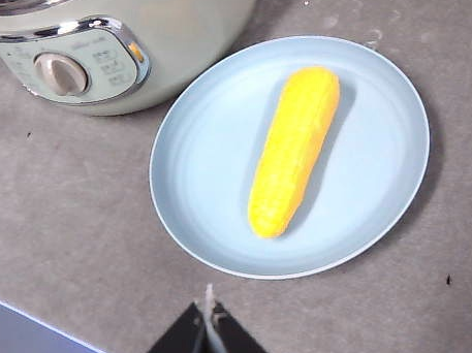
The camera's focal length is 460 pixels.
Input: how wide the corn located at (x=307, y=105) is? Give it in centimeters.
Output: 3.8 cm
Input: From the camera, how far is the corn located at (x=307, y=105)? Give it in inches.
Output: 12.7 in
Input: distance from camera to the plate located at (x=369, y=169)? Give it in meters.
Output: 0.329 m
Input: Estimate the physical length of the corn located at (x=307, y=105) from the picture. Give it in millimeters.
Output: 130 mm
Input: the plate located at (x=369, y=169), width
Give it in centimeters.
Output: 19.8 cm
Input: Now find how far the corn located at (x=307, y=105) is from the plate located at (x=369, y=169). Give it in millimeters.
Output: 63 mm
